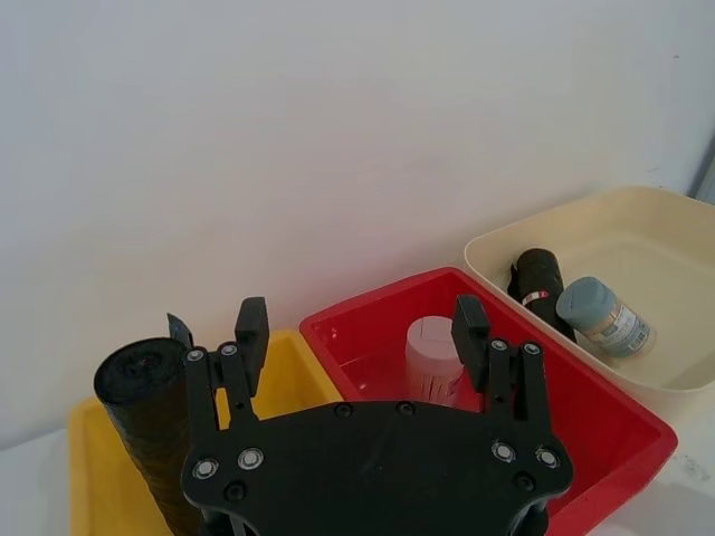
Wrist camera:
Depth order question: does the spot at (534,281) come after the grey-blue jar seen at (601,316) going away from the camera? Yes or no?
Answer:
Yes.
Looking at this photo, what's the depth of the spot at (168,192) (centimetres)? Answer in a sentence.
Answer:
Measured from the camera, the spot at (168,192) is 34.1 centimetres away.
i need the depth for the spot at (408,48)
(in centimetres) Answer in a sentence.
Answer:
The spot at (408,48) lies at roughly 38.6 centimetres from the camera.
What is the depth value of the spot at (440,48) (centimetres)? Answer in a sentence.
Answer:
The spot at (440,48) lies at roughly 40.3 centimetres from the camera.
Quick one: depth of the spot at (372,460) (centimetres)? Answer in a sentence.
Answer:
Along the camera's viewing axis, the spot at (372,460) is 10.9 centimetres out.
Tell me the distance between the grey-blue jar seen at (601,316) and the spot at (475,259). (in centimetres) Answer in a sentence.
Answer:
distance from the grey-blue jar seen at (601,316) to the spot at (475,259) is roughly 15.2 centimetres
